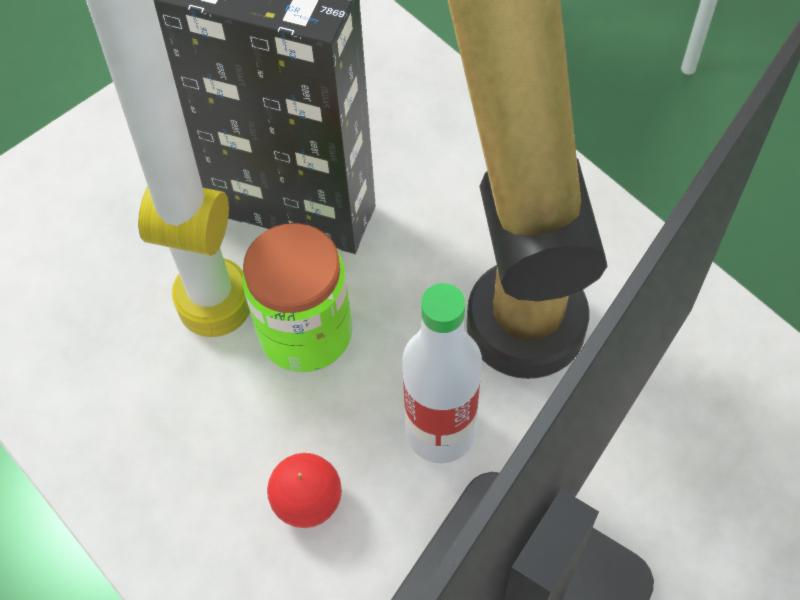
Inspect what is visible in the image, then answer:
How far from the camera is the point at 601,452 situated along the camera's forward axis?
800mm

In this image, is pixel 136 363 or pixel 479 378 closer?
pixel 479 378

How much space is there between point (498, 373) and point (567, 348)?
0.067m

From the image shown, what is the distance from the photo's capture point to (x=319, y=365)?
3.236 ft

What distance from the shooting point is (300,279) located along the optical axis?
0.902 metres

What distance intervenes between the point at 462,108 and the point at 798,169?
3.916ft

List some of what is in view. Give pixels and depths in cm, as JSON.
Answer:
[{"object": "bottle", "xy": [441, 379], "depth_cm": 82.1}]

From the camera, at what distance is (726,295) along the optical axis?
3.364 ft

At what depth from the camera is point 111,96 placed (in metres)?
1.153

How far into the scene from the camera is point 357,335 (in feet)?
3.330

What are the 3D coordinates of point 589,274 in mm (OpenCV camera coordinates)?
(144, -19, 854)

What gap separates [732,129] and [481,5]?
0.150m

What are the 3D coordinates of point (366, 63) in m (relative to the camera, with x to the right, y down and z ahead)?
(-0.035, -0.245, 1.166)

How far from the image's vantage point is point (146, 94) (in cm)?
75.1

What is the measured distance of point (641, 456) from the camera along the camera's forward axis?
953 millimetres

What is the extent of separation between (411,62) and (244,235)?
0.859 feet

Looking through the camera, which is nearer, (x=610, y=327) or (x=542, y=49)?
(x=610, y=327)
